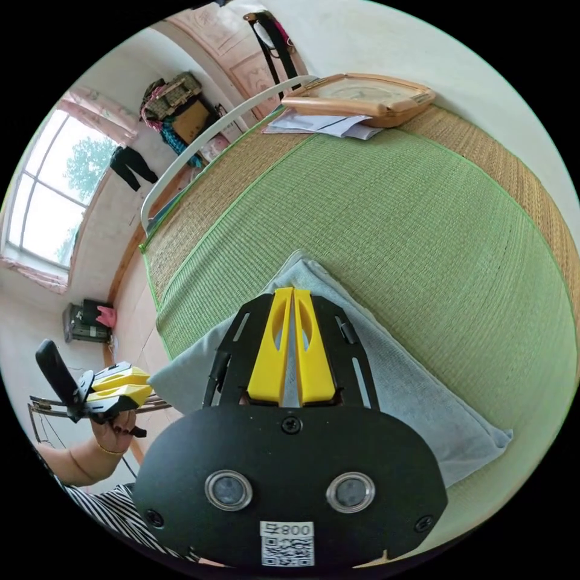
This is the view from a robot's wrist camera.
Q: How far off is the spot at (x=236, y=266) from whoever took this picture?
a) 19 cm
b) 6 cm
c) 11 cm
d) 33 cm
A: d
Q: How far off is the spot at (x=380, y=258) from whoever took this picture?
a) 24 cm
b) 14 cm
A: a
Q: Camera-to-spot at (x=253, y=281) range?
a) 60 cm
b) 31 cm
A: b
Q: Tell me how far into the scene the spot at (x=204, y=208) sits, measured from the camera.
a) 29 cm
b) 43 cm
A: b
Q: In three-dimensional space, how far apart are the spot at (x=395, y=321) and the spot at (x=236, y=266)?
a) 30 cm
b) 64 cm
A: a
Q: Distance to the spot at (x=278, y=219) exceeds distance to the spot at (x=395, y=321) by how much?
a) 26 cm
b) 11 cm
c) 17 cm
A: b
